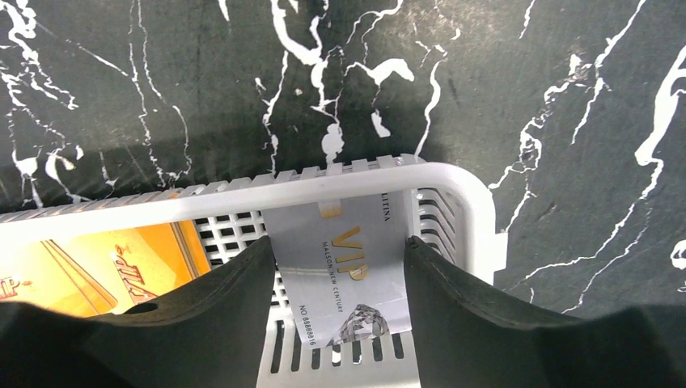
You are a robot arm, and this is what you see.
claw tip to the whitish VIP card distance: 1.3 cm
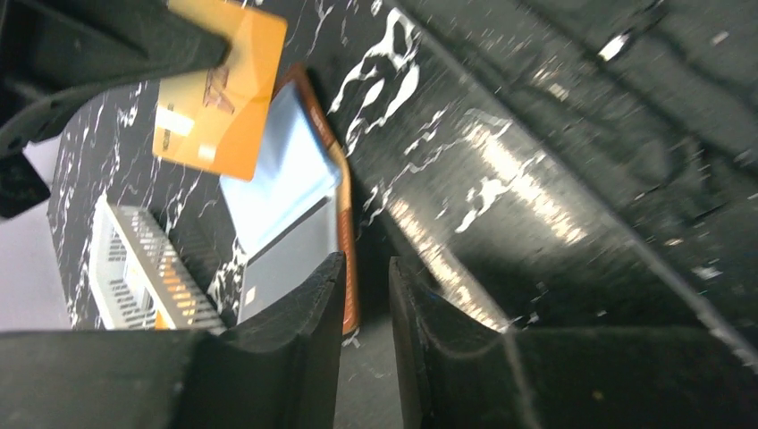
claw tip to the white basket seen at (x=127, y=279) distance: 35.8 cm
